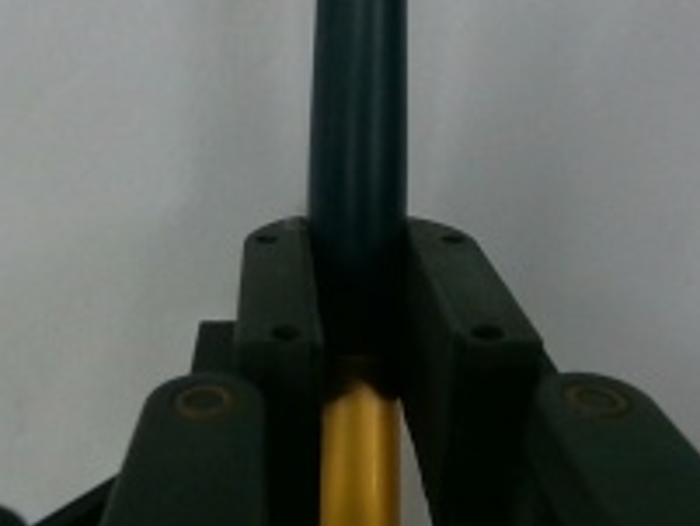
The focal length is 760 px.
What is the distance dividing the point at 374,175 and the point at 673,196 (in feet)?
0.223

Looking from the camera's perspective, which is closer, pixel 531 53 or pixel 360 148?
pixel 360 148

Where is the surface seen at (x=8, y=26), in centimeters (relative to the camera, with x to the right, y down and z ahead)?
(-5.2, -3.6, 11.0)

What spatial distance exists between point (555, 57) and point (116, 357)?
86 mm

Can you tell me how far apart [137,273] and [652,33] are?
92 mm

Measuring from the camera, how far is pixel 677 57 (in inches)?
4.92

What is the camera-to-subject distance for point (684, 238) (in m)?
0.132

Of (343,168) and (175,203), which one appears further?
(175,203)

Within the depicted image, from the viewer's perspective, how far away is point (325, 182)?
8.7 cm

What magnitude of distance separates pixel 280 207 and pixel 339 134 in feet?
0.131

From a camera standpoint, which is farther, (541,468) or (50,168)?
(50,168)

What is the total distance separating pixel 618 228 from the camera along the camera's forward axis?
0.130 m

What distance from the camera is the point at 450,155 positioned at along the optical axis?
124 mm

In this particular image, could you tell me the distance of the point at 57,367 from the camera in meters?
0.123

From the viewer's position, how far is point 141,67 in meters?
0.114

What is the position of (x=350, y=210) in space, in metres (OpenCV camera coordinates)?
(0.000, -0.006, 0.087)

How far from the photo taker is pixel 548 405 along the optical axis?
6.9 centimetres

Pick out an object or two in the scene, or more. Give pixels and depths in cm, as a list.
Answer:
- gold ferrule [356,506]: 9.9 cm
- handle [360,36]: 8.1 cm
